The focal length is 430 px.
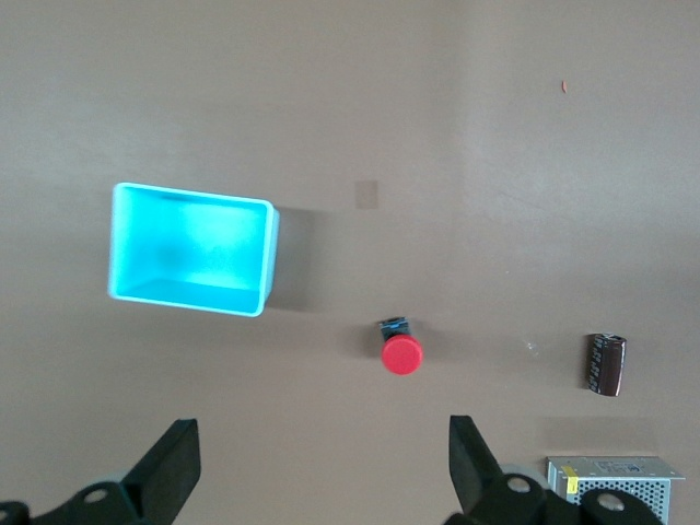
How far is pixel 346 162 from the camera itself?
1.469ft

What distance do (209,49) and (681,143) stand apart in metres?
0.50

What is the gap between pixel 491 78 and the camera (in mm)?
435

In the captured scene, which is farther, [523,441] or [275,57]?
[523,441]

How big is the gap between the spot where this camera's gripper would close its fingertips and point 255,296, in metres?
0.30

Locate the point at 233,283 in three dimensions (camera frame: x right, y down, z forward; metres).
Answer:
(-0.133, 0.018, 0.469)

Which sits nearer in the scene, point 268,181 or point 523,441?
point 268,181

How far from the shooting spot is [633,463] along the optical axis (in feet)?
1.56

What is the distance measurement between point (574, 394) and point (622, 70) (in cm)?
35.0

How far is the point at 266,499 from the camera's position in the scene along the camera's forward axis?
1.635ft

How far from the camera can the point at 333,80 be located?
437mm

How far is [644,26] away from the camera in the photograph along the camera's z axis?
426 millimetres

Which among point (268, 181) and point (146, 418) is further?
point (146, 418)

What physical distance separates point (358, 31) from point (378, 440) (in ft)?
1.46

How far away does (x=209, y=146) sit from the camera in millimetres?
447

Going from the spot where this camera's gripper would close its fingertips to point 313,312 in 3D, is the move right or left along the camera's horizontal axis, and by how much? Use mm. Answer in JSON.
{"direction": "left", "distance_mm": 34}

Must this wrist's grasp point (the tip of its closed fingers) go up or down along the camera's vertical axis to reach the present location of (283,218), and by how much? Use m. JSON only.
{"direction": "up", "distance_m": 0.115}

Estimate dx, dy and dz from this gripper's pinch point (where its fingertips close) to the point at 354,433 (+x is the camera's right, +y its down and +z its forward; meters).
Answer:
(0.012, 0.129, 0.322)

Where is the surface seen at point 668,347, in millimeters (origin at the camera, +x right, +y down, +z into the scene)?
(352, 89, 469)

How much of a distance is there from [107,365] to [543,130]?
54.4 centimetres

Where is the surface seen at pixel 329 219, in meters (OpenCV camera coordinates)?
(-0.025, -0.051, 0.456)

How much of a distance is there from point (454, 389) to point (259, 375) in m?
0.22

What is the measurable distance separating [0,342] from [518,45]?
652 mm

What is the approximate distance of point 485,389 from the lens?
1.567ft

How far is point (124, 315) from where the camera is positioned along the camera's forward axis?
0.47 m
